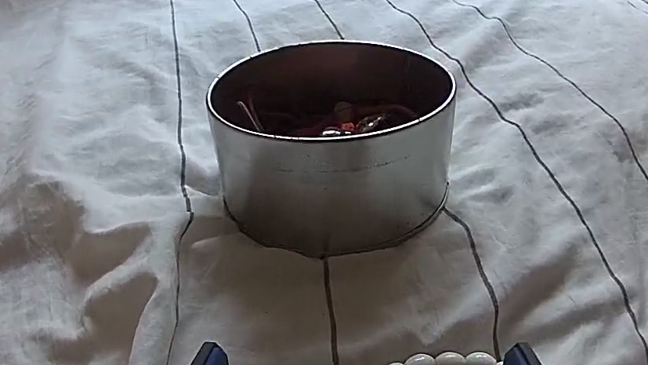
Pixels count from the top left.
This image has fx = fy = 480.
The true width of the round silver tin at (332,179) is 8.9 cm.
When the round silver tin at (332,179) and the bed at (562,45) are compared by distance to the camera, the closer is the round silver tin.
